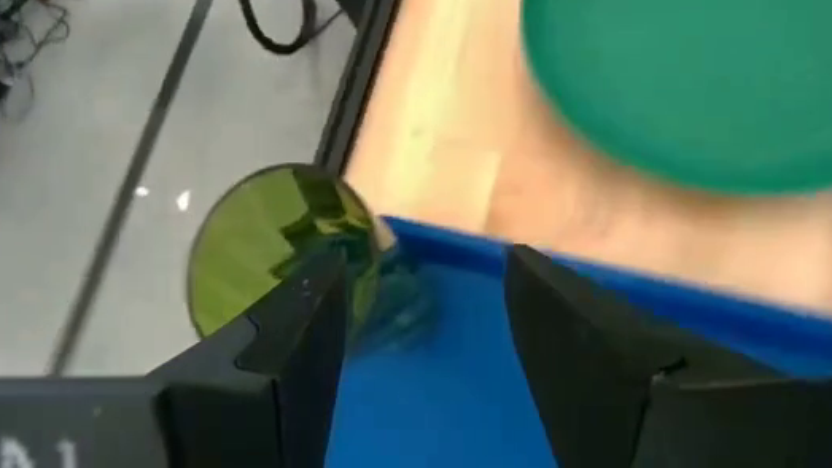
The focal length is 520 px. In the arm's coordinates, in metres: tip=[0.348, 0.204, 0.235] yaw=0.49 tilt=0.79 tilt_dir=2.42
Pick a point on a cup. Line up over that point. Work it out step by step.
Cup: at (282, 245)
Where the gripper would land: (525, 351)
Error right in the picture ~ -0.082 m
Error up in the picture ~ 0.035 m
Picture right, in the arm's axes = (cos(yaw), sin(yaw)) = (cos(0.49), sin(0.49)) = (0.882, 0.471)
Picture up, in the arm's axes = (-sin(yaw), cos(yaw)) = (-0.471, 0.882)
Move = error right * picture right + error up * picture up = -0.082 * (0.882, 0.471) + 0.035 * (-0.471, 0.882) = (-0.089, -0.008) m
Goal = tip + move = (0.348, 0.204) + (-0.089, -0.008) = (0.259, 0.196) m
Length of the move = sqrt((-0.089)**2 + (-0.008)**2) = 0.089 m
Lined up before the move (within 0.02 m)? 0.089 >= 0.02, so no
